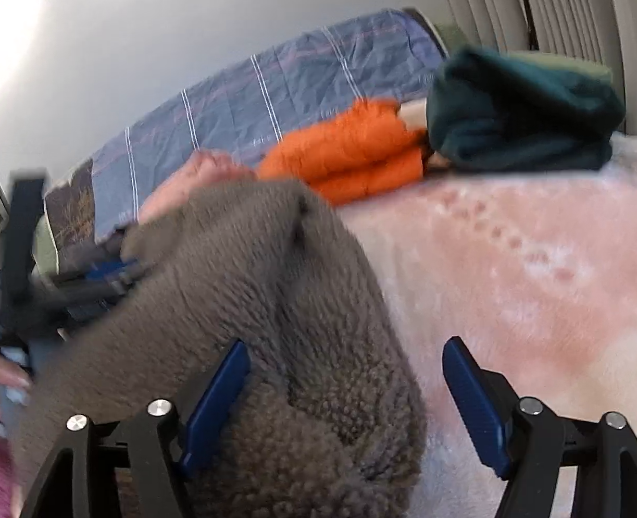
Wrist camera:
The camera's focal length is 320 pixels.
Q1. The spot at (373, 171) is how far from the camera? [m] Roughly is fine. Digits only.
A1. 0.36

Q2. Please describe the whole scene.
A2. A fuzzy grey-brown cloth is bunched up in front of the gripper, over a soft pink and cream cover. Behind it are a folded orange cloth, a folded dark green cloth and a blue fabric with white stripes. Part of another dark mechanical device shows at the left, near a plain pale wall.

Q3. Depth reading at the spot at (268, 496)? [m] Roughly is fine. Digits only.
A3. 0.07

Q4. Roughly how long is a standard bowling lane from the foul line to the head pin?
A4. About 18 metres (60 feet)

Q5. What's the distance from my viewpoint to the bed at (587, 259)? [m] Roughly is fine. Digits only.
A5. 0.16

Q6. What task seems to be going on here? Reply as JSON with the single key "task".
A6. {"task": "handling or folding a fuzzy brown cloth"}

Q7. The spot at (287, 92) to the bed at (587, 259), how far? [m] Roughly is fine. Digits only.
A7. 1.10

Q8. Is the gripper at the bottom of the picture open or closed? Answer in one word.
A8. Open

